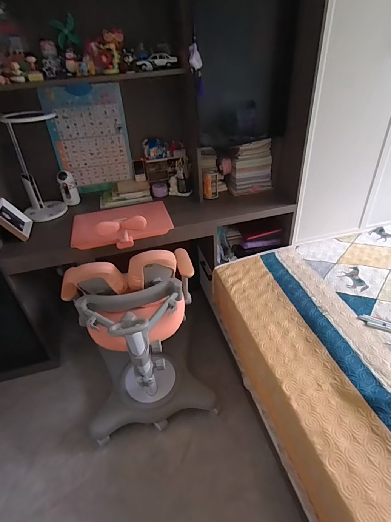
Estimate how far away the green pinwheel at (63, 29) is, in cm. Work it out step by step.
Endpoints: (67, 14), (78, 46)
True size ≈ 14.0 cm
Apparent size = √((78 − 67)² + (46 − 14)²) = 34 px
Focal length ≈ 300 px
Depth = focal length × true size / apparent size = 300 × 14.0 / 34 = 123.5 cm
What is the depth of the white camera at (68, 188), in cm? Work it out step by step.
Endpoints: (62, 170), (74, 206)
True size ≈ 19.7 cm
Apparent size = √((74 − 62)² + (206 − 170)²) = 38 px
Depth = focal length × true size / apparent size = 300 × 19.7 / 38 = 155.5 cm
